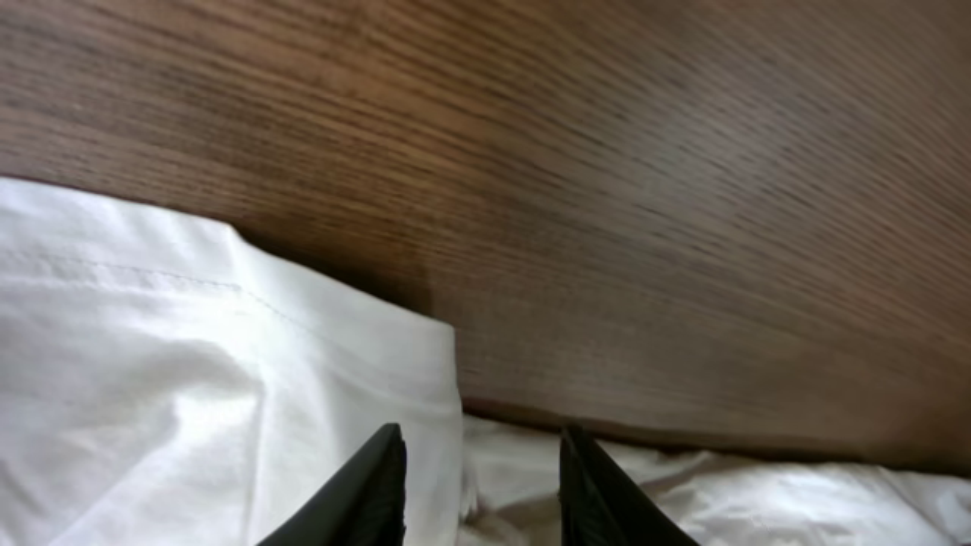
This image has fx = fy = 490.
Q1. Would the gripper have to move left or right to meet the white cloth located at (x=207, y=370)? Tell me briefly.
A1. The white cloth located at (x=207, y=370)? left.

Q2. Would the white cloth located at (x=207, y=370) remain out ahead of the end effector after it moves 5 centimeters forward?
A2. No.

